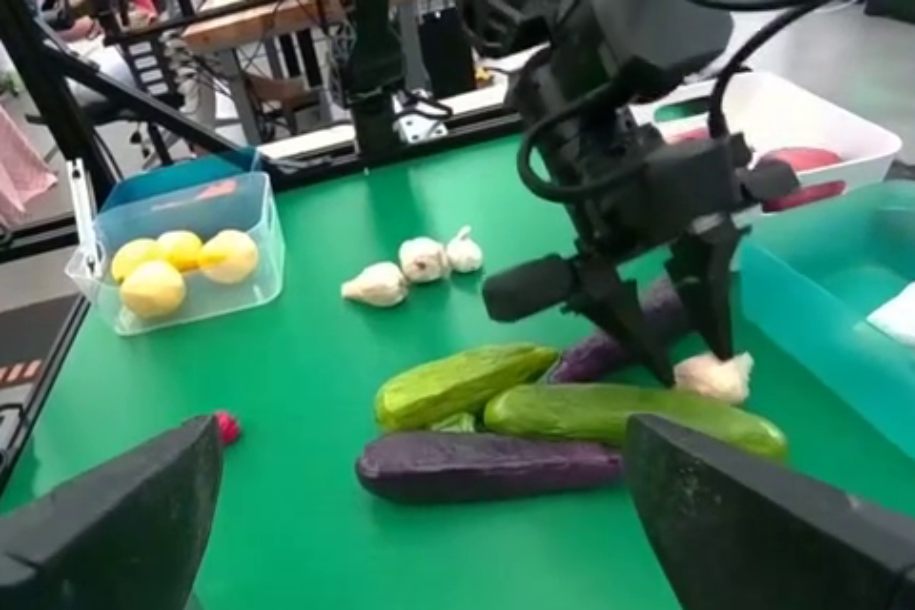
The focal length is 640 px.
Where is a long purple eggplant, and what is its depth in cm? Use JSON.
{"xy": [426, 467], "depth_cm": 37.2}
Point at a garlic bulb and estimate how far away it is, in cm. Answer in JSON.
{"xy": [713, 378], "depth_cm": 38.0}
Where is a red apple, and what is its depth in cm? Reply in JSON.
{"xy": [814, 155], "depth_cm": 48.5}
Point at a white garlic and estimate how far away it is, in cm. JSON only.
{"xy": [378, 288], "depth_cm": 57.3}
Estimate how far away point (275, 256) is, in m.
0.650
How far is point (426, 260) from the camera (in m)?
0.581
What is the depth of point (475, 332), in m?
0.520
